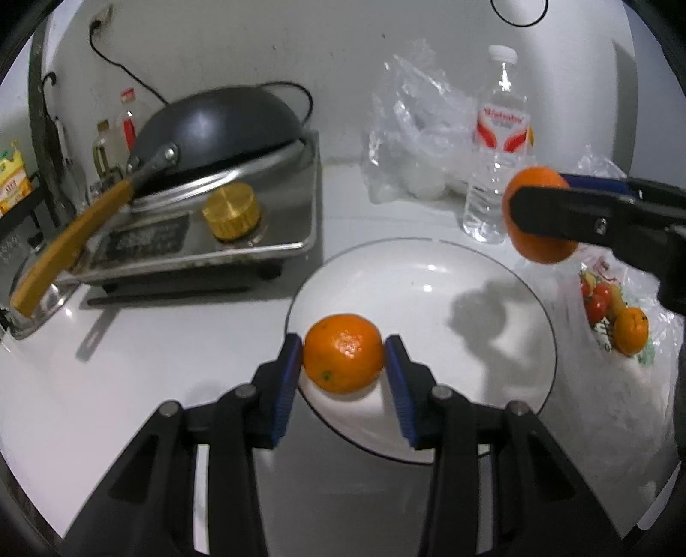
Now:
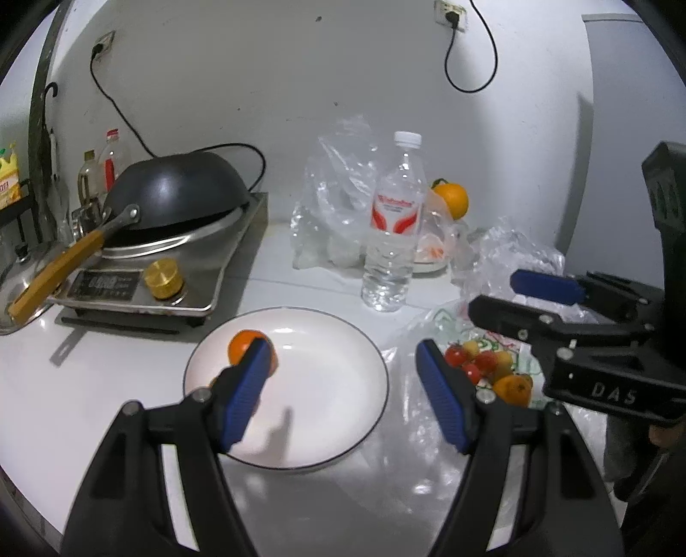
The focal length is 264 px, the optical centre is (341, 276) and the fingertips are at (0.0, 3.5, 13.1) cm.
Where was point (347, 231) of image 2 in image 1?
[443, 153]
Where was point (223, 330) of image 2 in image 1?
[328, 271]
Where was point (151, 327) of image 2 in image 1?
[209, 289]
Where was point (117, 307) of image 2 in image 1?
[161, 266]
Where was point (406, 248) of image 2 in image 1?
[516, 169]
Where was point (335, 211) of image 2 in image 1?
[421, 133]
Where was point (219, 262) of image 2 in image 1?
[302, 189]
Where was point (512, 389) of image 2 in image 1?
[638, 321]
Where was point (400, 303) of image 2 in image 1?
[502, 234]
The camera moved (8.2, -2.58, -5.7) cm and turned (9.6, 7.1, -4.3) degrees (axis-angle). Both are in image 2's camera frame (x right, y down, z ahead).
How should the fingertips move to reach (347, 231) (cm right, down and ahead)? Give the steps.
Same point in image 1: (443, 153)
Lens distortion: too large to triangulate
Depth by eye ≈ 35.8 cm
Right of the camera ≈ 0.9 cm
Down from the camera ≈ -6.3 cm
From the fingertips = (right, down, depth) − fingertips = (0.9, -6.3, 35.8) − (0.0, 3.5, 13.1) = (0.9, -9.8, 22.7) cm
Between the fingers? no
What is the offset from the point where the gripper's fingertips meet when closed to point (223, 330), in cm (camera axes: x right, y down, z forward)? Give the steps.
Same point in image 1: (328, 271)
Lens distortion: too large to triangulate
Depth by eye ≈ 24.3 cm
Right of the camera ≈ -11.9 cm
Down from the camera ≈ 5.5 cm
From the fingertips = (right, down, depth) − fingertips = (-11.9, 5.5, 24.3) − (0.0, 3.5, 13.1) = (-11.9, 2.0, 11.2) cm
Between the fingers? no
